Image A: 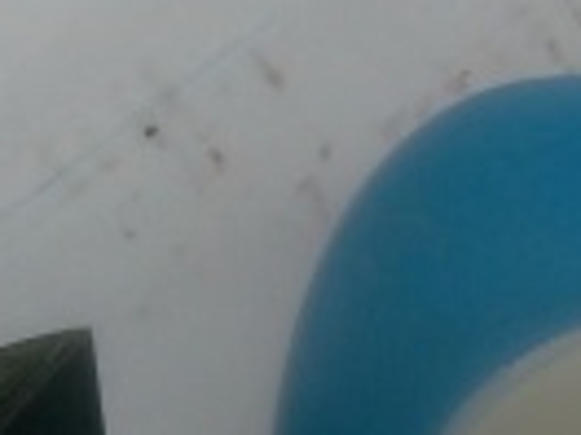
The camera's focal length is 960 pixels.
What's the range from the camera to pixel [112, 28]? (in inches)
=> About 9.4 in
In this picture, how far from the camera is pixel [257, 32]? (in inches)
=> About 9.2 in
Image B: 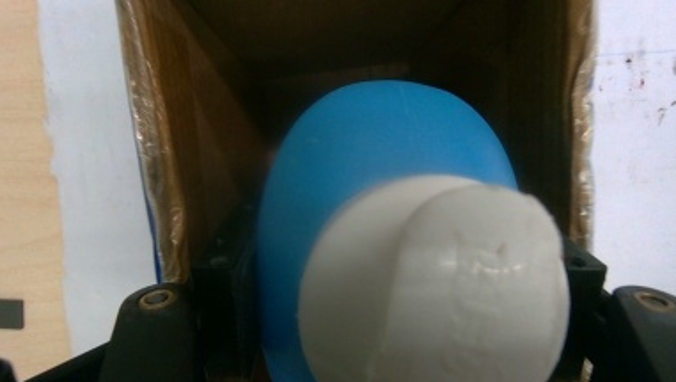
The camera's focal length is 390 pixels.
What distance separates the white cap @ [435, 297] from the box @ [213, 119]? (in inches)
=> About 3.7 in
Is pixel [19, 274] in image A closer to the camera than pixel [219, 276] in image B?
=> No
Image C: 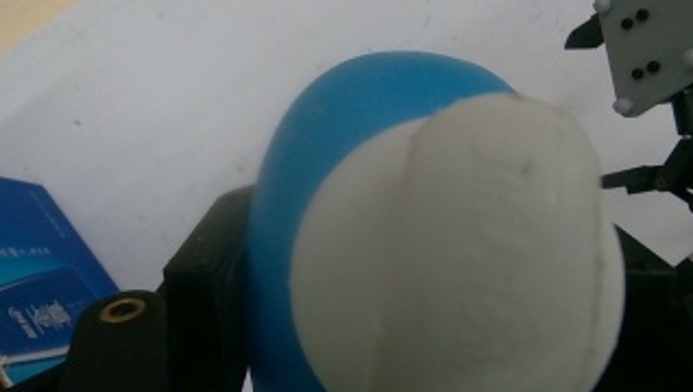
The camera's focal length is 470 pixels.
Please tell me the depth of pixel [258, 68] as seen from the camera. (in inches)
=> About 16.3 in
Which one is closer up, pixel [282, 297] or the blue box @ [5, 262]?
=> Pixel [282, 297]
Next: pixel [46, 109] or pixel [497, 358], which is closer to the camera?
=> Pixel [497, 358]
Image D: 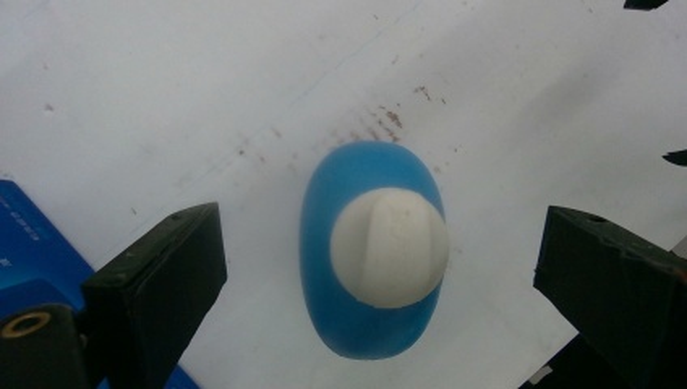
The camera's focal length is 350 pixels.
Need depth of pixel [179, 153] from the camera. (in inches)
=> About 10.6 in
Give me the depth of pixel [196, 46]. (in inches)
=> About 10.7 in
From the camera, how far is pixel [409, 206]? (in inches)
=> About 3.3 in
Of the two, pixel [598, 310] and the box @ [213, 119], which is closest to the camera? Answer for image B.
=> Pixel [598, 310]
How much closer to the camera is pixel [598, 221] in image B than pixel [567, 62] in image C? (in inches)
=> 6.6 in
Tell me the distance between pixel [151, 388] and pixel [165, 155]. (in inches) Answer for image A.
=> About 2.2 in
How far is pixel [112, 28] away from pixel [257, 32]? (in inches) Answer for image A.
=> About 1.4 in
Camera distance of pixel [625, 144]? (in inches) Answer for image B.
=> About 9.9 in
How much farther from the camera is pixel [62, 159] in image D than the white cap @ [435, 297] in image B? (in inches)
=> 8.3 in
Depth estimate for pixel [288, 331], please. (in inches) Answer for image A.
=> About 9.0 in
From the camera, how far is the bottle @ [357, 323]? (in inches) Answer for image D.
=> About 4.3 in
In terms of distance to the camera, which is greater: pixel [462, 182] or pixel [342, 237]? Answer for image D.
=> Pixel [462, 182]
